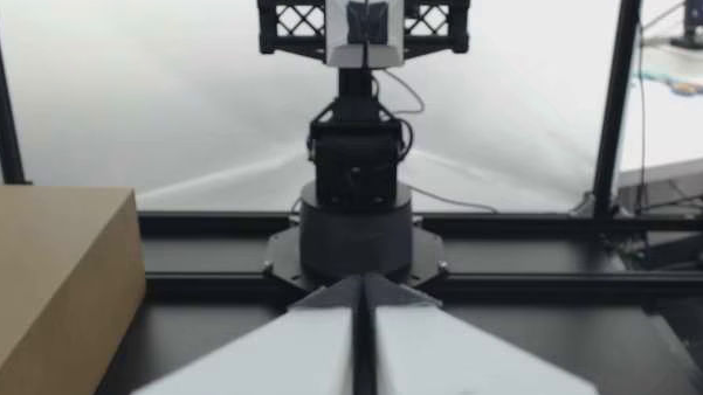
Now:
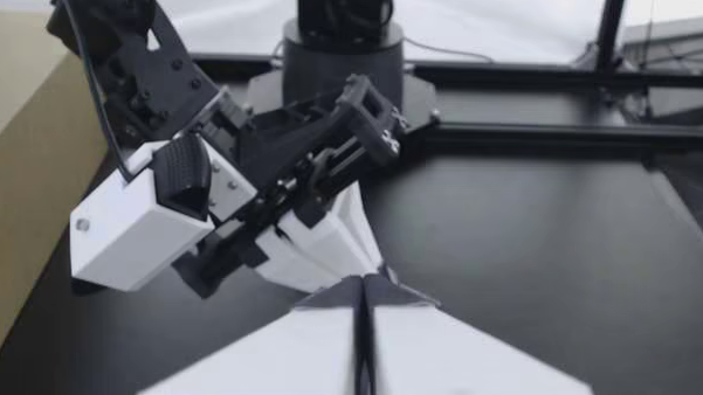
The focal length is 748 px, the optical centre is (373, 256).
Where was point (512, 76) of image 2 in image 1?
[516, 225]
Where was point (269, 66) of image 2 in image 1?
[287, 222]
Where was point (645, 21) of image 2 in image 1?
[637, 167]
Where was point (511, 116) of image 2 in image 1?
[516, 264]
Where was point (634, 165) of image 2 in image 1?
[635, 310]
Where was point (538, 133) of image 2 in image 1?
[542, 282]
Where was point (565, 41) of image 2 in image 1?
[563, 191]
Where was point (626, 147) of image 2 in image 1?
[627, 293]
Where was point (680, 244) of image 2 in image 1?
[684, 389]
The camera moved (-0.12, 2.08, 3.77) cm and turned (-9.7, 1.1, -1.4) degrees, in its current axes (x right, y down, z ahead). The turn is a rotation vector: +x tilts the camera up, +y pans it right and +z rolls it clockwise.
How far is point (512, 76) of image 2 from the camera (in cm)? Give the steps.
Same point in image 1: (516, 225)
Lens distortion: small
Without the rotation = (516, 225) rotated by (9.7, -1.1, 1.4) degrees = (506, 100)
Parallax in y = 100 - 76 = 24 px
Pixels from centre = 100 - 256 = -156 px
Depth = (focal length × move down - pixels from centre × move ahead) / parallax = (748 × 2.08 - (-156) × 3.77) / 24 = (1555.84 - (-588.12)) / 24 = 2143.96 / 24 = 89.3 cm
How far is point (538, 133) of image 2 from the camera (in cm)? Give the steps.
Same point in image 1: (542, 282)
Lens distortion: small
Without the rotation = (542, 282) rotated by (9.7, -1.1, 1.4) degrees = (529, 159)
Parallax in y = 159 - 133 = 26 px
Pixels from centre = 159 - 256 = -97 px
Depth = (focal length × move down - pixels from centre × move ahead) / parallax = (748 × 2.08 - (-97) × 3.77) / 26 = (1555.84 - (-365.69)) / 26 = 1921.53 / 26 = 73.9 cm
